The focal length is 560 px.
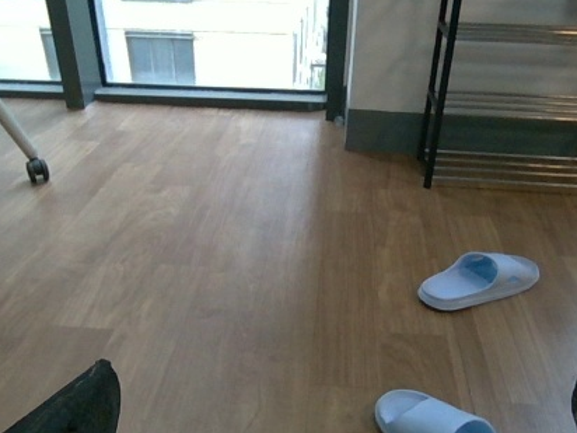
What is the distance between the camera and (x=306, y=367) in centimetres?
80.5

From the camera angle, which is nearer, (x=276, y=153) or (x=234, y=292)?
(x=234, y=292)

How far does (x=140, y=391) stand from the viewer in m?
0.751

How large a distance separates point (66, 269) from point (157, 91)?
1053 mm

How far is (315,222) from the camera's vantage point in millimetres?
1214

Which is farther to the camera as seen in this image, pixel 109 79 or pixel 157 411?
pixel 109 79

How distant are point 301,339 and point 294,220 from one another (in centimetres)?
40.3

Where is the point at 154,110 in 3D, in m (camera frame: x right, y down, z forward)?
(-0.448, -0.353, 1.906)

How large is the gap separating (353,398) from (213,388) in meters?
0.195

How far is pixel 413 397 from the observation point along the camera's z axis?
713 millimetres

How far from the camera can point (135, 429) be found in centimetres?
69.3

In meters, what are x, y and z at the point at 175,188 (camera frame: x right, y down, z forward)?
(-0.269, -0.065, 1.347)

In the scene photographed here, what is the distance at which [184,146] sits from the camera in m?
1.603

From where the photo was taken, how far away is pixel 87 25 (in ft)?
6.017

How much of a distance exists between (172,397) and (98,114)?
1.312 m

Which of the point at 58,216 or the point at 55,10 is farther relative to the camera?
the point at 55,10

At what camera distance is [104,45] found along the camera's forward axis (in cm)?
192.9

